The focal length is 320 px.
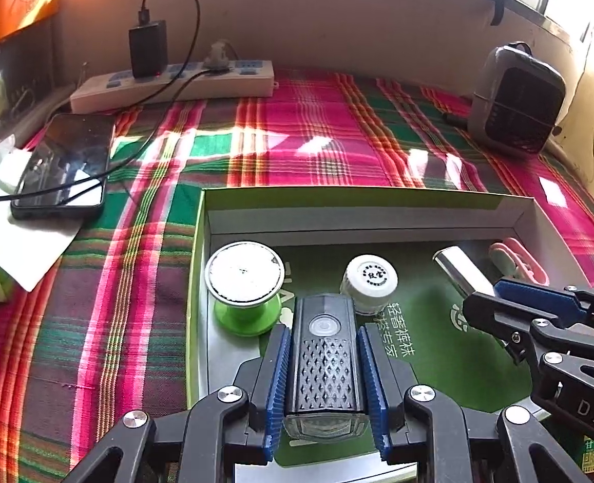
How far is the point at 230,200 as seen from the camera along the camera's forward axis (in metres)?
0.171

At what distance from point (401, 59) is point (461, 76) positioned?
11.5 cm

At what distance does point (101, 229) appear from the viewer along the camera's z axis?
0.602 ft

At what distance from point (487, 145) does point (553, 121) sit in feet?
0.329

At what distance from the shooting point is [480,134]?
320mm

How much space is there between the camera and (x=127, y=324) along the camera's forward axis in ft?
0.474

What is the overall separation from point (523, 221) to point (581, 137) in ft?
1.506

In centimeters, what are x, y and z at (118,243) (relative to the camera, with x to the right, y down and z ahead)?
(-11.3, 0.1, 17.8)

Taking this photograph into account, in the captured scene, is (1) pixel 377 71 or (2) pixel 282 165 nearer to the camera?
(2) pixel 282 165

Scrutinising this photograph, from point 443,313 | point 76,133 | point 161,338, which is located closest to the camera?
point 161,338

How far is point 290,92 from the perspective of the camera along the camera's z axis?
1.171ft

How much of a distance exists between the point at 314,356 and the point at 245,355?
47 millimetres

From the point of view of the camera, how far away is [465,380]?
5.39 inches

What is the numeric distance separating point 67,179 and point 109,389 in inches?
6.14

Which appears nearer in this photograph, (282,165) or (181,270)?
(181,270)

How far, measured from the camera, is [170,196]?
0.206m

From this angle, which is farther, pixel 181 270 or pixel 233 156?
pixel 233 156

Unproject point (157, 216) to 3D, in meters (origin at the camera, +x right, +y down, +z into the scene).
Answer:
(-0.091, -0.017, 0.192)

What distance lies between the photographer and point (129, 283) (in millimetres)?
160

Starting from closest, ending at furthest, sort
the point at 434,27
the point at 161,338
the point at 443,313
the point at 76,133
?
the point at 161,338, the point at 443,313, the point at 76,133, the point at 434,27

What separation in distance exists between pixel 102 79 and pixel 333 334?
418mm

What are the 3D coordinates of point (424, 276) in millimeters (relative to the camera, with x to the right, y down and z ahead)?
(78, 21, 182)

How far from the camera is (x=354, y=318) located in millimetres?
120
